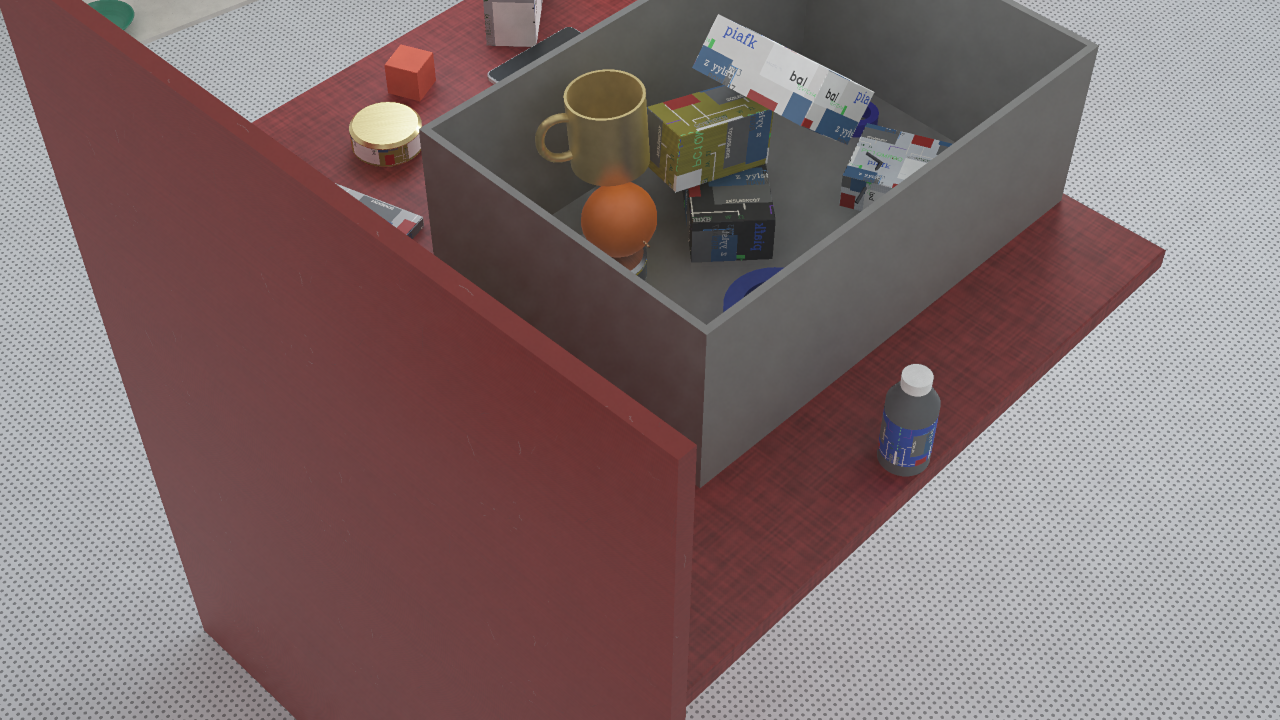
Between the cube located at <410, 72> and the mug located at <606, 139>, the lens is nearest to the mug.
From where the picture was taken, the box located at <707, 136> is about 1.85 metres away.
Comparing the spot at pixel <544, 40> with the spot at pixel <642, 382>, the nearer to the camera is the spot at pixel <642, 382>.
By my estimate, the spot at pixel <783, 35> is 2.12 metres from the camera.
From where the picture was taken, the spot at pixel <133, 59> is about 1.58 metres away.
